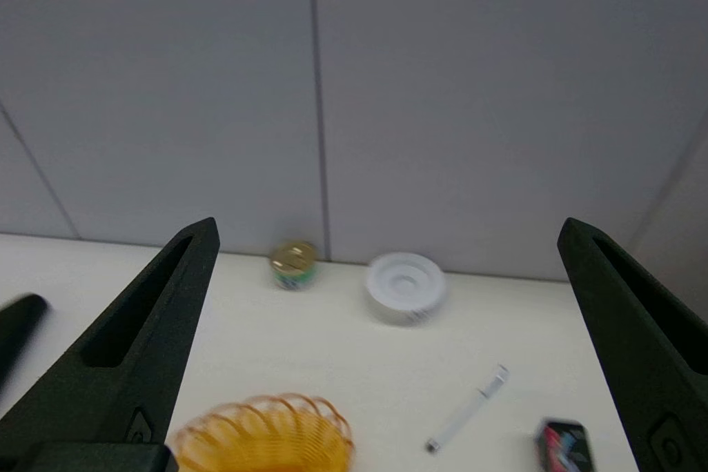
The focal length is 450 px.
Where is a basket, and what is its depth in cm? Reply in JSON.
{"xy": [272, 440], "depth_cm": 44.9}
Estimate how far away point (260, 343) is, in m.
0.56
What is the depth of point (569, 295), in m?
0.62
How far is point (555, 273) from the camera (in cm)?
63.0
